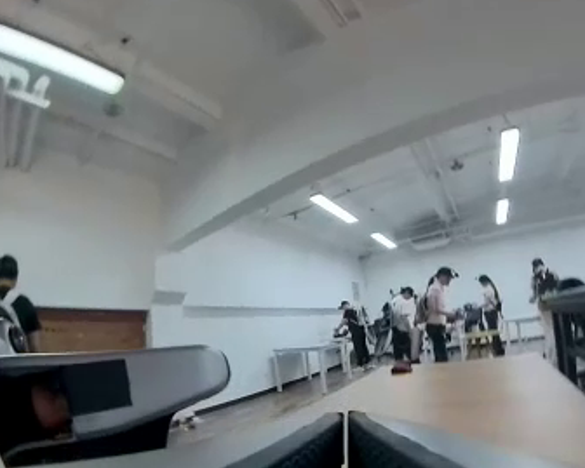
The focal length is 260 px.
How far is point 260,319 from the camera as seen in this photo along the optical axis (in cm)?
410.4

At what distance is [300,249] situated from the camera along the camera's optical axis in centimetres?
523.0

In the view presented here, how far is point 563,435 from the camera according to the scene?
0.709 ft

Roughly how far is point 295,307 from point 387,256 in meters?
2.797

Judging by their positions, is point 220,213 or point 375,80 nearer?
point 375,80

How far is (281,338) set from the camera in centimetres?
432.3

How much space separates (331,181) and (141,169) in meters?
2.754

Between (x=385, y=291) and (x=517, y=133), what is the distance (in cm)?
451.8

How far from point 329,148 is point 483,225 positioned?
15.963ft

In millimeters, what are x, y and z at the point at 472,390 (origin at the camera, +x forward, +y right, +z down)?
(594, 546, 473)

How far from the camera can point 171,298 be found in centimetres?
308.1

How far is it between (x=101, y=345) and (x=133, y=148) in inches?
88.38

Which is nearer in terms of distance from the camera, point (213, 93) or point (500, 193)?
point (213, 93)

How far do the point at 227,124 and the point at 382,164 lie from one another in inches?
92.54

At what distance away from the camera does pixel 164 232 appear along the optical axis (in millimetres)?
3262

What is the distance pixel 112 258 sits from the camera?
2.816 m

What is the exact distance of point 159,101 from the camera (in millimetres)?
2572

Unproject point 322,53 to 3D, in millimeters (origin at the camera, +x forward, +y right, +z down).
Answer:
(2151, 209, -1596)

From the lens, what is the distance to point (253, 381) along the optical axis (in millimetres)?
3654

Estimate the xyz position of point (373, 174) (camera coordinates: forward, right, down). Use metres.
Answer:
(4.186, 1.291, -0.997)

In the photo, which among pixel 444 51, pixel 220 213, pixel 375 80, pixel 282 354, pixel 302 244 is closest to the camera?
pixel 444 51

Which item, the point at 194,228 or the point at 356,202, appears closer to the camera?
the point at 194,228

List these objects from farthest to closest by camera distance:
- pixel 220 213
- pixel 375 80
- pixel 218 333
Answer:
pixel 218 333 → pixel 220 213 → pixel 375 80
